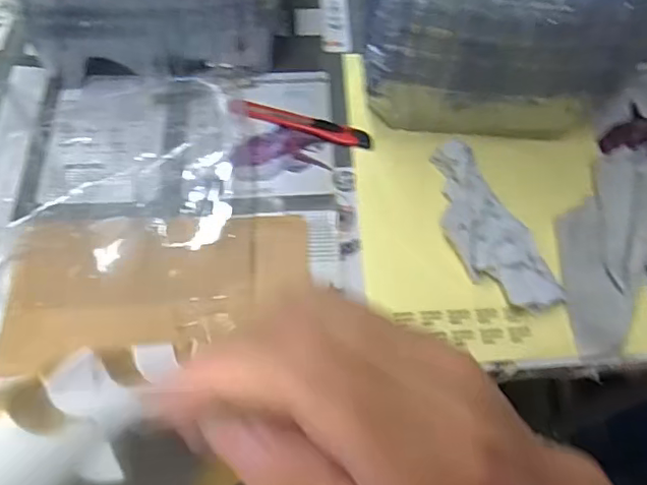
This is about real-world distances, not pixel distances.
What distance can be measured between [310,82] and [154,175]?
15.8 cm

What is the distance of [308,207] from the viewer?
443mm

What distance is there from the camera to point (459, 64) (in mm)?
401

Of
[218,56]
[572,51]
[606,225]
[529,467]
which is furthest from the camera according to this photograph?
[218,56]

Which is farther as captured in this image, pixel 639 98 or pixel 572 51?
pixel 639 98

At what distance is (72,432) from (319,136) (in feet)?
1.02

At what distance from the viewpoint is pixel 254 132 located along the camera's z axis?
472 millimetres

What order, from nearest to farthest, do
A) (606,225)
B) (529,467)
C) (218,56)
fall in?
(529,467) → (606,225) → (218,56)

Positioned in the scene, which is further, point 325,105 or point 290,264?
point 325,105

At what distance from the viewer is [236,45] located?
0.46 meters

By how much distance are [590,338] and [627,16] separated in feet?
0.71

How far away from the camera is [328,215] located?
17.25 inches

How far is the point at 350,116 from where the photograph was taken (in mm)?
482

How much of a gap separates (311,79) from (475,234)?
0.669 ft

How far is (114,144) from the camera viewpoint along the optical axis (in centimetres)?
46.5

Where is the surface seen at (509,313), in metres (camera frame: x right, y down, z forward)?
(0.131, 0.049, 0.403)

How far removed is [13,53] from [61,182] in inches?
5.86

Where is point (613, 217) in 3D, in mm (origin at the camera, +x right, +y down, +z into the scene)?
(219, -20, 425)

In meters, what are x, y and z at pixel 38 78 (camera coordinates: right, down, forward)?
(-0.246, -0.142, 0.493)

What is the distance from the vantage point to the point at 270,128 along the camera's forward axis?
18.70 inches

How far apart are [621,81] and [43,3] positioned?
42.7 centimetres

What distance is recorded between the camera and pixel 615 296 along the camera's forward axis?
0.40 metres

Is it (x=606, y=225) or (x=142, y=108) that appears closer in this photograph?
(x=606, y=225)
